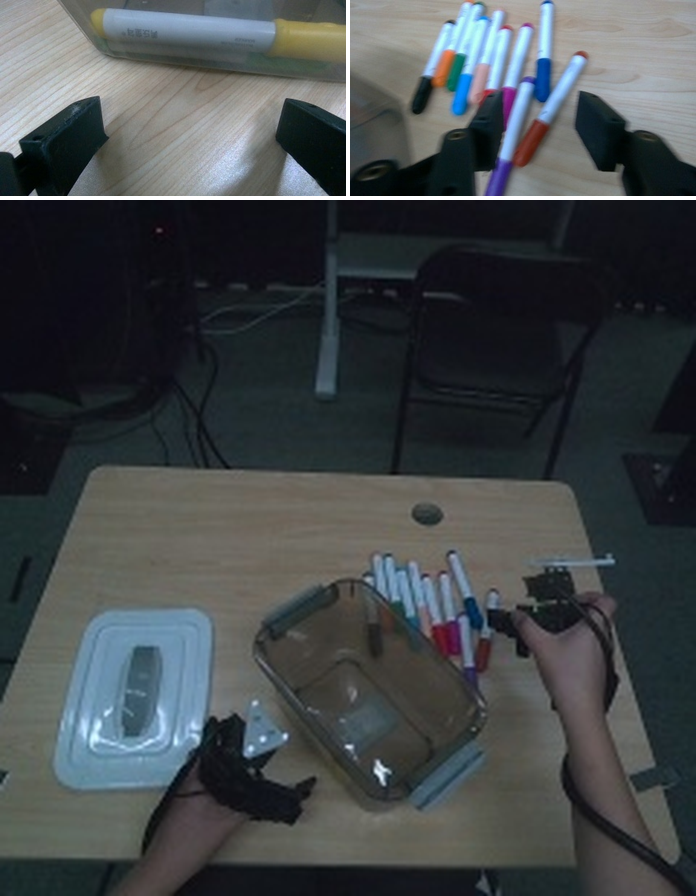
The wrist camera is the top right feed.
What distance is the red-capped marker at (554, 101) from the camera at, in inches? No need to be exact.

approximately 7in

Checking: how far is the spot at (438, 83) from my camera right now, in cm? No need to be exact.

approximately 21cm

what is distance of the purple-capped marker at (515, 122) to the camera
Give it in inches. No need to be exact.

approximately 7in

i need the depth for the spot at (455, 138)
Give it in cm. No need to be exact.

approximately 7cm

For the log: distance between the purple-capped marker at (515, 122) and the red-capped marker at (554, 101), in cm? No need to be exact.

approximately 4cm

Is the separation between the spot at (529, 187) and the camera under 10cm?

no

